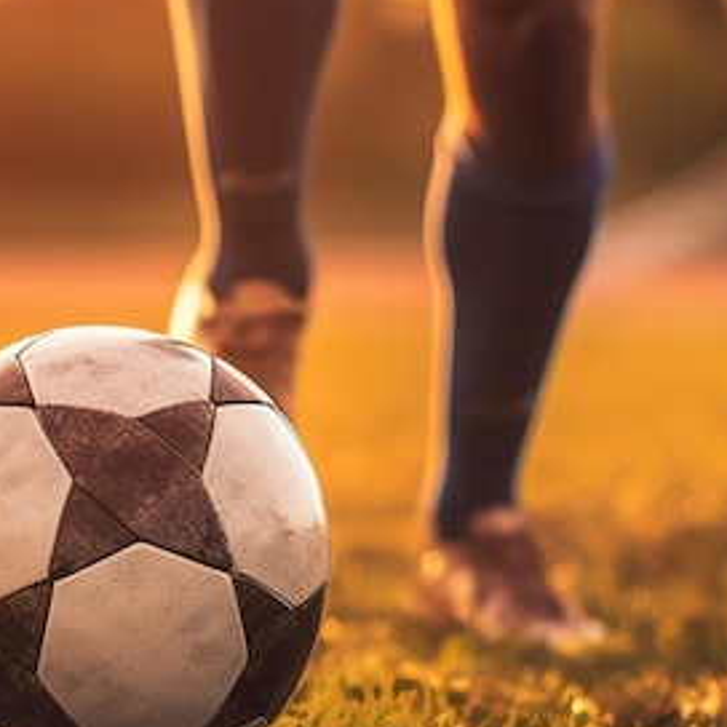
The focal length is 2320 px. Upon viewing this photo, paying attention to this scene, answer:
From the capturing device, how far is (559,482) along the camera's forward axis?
6.97m

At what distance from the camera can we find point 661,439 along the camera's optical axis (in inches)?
333

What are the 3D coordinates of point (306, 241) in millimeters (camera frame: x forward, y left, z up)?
(4135, 102, 217)

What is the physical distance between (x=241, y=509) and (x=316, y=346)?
12.7 m

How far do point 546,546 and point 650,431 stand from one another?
130 inches

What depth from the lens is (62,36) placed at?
122ft

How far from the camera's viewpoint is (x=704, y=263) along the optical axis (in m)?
28.6

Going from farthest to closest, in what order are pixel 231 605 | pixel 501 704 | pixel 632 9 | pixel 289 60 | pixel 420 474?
pixel 632 9 > pixel 420 474 > pixel 289 60 > pixel 501 704 > pixel 231 605

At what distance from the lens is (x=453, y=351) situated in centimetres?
451

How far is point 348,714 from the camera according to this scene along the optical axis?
3.36m

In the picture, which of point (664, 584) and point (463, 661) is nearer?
point (463, 661)

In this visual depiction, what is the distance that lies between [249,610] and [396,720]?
1.61ft

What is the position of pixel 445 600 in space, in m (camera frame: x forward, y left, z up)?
(4.38, -0.15, -0.45)

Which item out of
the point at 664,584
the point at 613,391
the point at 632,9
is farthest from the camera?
the point at 632,9

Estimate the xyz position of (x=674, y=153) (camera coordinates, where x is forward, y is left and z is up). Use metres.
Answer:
(38.10, -5.05, 3.41)

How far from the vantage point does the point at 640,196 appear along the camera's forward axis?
3797cm

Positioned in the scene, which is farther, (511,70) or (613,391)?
(613,391)

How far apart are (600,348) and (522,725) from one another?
11552mm

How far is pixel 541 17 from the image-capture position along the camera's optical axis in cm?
407

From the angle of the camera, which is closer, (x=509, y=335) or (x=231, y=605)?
(x=231, y=605)

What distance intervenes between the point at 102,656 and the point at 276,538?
29 centimetres

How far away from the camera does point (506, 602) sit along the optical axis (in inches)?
167

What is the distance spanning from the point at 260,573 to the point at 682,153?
35.6 metres
